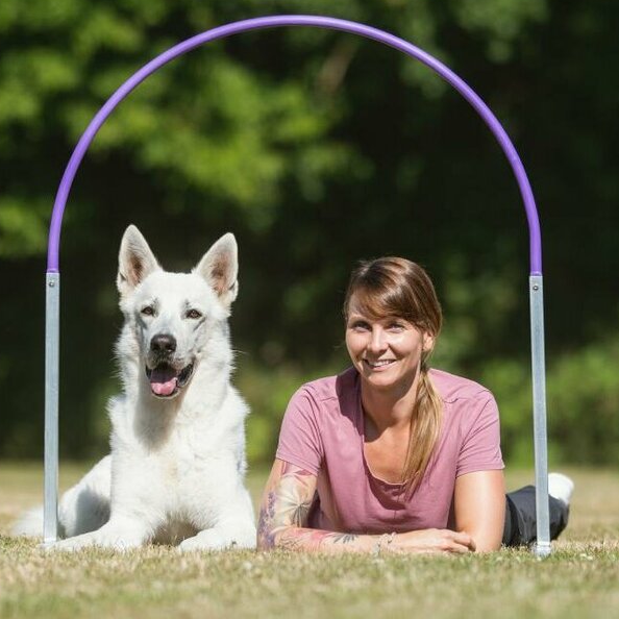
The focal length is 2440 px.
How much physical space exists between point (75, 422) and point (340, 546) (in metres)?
27.8

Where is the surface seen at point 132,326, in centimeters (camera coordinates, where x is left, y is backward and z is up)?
(98, -1349, -9)

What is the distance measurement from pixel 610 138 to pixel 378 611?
32073 millimetres

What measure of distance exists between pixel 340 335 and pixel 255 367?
1650 mm

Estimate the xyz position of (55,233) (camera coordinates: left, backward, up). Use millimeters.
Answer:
(1317, -12683, 392)

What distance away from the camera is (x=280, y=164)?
34849 millimetres

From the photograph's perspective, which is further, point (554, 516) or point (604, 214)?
point (604, 214)

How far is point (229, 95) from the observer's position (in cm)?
3348

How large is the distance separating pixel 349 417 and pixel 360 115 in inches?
1091

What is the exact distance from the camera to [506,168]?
39562mm

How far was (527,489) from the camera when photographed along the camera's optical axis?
14550mm

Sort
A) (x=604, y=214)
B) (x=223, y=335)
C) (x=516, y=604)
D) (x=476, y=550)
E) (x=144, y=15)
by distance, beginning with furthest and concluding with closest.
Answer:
(x=604, y=214) > (x=144, y=15) > (x=223, y=335) > (x=476, y=550) > (x=516, y=604)

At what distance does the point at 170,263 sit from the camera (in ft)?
127

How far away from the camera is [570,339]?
129 feet

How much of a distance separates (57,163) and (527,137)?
28.1 ft

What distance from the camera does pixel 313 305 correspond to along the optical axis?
4063 centimetres

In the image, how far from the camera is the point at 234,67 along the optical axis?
3442 centimetres

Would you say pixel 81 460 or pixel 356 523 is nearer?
pixel 356 523

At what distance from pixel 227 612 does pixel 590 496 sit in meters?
16.6

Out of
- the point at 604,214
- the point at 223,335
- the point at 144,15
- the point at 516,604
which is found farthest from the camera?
the point at 604,214

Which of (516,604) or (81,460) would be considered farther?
(81,460)

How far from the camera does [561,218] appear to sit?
39684mm

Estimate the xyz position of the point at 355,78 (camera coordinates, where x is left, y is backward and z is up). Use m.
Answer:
(-0.71, -37.60, 3.55)
